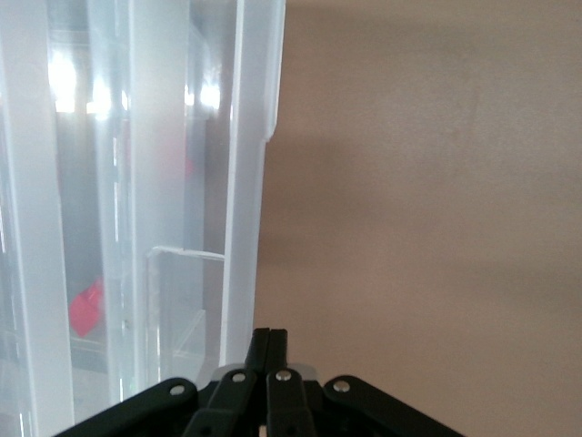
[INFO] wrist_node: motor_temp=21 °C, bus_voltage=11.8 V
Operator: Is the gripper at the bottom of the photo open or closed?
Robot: The gripper looks closed, with its black parts meeting at the tip.
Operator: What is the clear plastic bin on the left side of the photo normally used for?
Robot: Storing and holding things
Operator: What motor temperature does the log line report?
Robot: The log line reports a motor temperature of 21 °C.
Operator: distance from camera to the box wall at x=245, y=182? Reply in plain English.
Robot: 22.1 cm.
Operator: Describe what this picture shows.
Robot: A translucent plastic bin with something pinkish-red visible inside stands on the left against a plain brown surface, with black gripper parts at the bottom edge.
